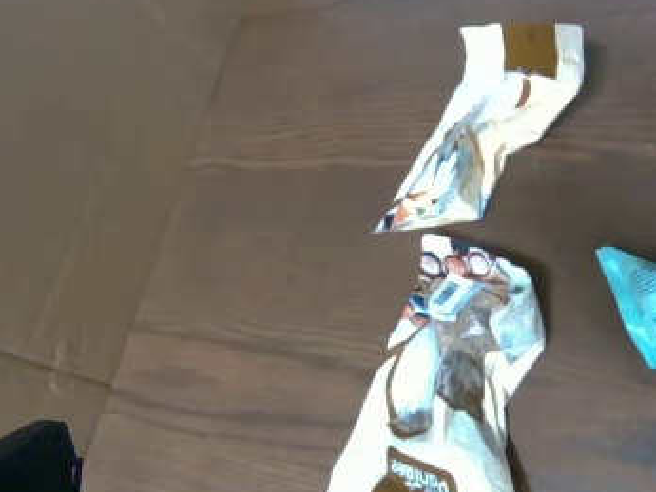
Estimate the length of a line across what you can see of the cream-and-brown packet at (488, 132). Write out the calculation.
Physical size ≈ 17.7 cm
Edges: (451, 221), (535, 23)
Size in the image = √((535 − 451)² + (221 − 23)²) = 215 px
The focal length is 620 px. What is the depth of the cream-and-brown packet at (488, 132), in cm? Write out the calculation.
Depth = focal length × physical size / size in the image = 620 × 17.7 / 215 = 51.0 cm
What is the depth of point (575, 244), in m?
0.470
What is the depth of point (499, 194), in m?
0.515
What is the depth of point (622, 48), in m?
0.520
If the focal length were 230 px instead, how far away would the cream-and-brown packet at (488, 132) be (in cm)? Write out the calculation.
Depth = focal length × physical size / size in the image = 230 × 17.7 / 215 = 18.9 cm
